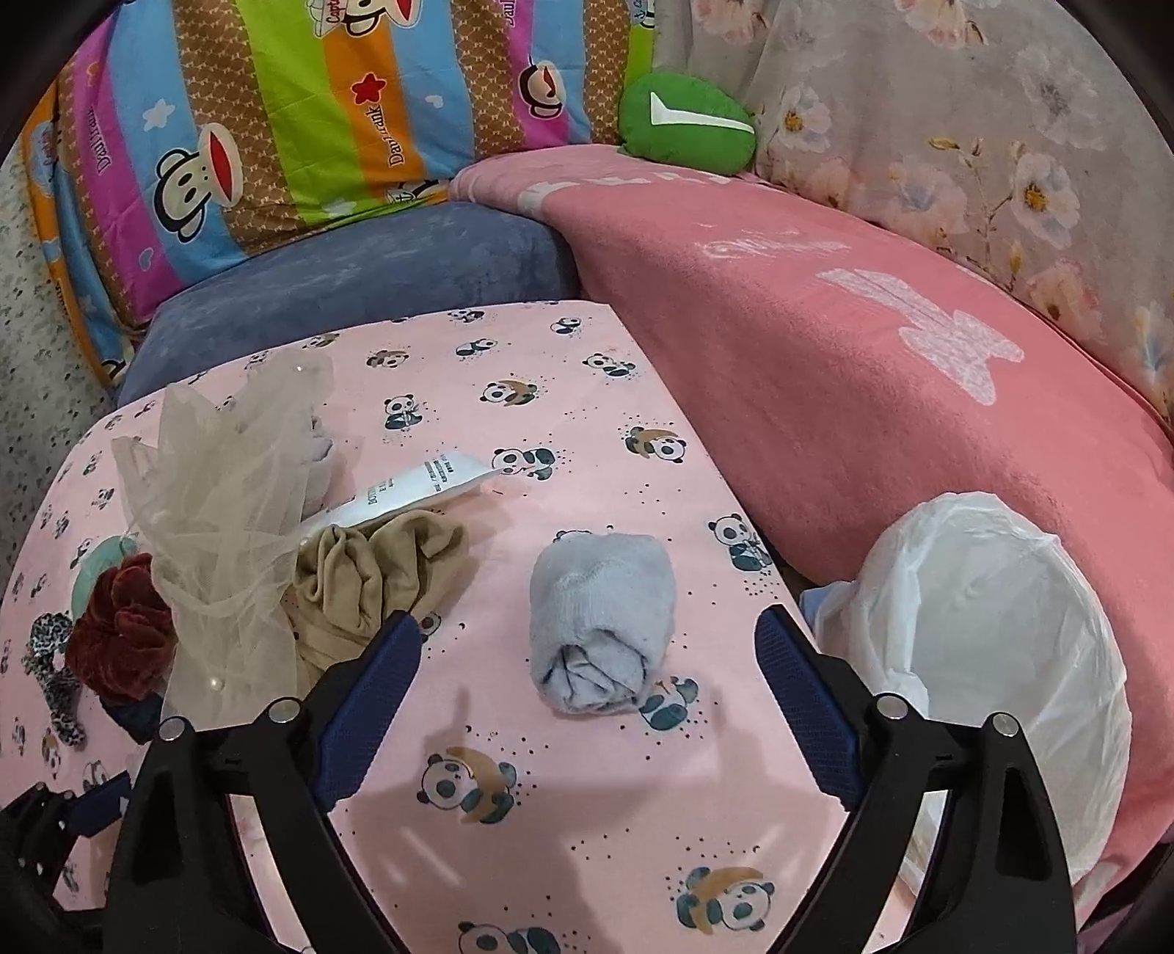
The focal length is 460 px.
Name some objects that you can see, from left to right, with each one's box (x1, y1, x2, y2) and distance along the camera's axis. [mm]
blue sofa cushion: [118, 203, 579, 406], 561 mm
khaki cloth: [282, 510, 468, 691], 140 mm
white plastic packet: [299, 452, 496, 540], 187 mm
pink blanket: [453, 146, 1174, 914], 319 mm
rolled light blue sock: [530, 533, 676, 714], 131 mm
green cushion: [619, 73, 756, 175], 807 mm

